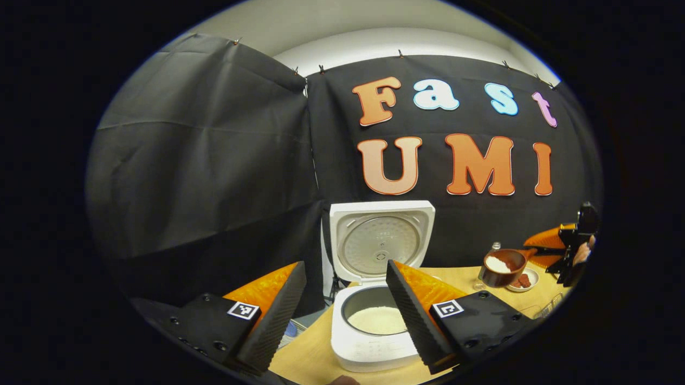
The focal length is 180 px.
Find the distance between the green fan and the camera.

not in view

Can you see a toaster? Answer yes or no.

no

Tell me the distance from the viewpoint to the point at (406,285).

about 94 millimetres

